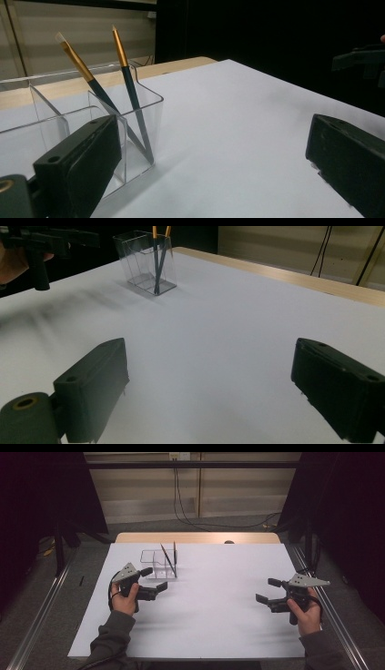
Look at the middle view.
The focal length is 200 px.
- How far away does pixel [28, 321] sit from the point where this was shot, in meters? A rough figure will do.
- 0.38 m
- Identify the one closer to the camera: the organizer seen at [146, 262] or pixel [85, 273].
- the organizer seen at [146, 262]
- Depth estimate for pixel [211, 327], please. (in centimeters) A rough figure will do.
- 30 cm
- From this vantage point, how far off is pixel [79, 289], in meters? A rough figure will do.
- 0.47 m
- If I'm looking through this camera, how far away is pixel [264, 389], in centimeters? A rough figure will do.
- 21 cm
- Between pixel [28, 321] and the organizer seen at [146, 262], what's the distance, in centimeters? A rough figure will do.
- 25 cm
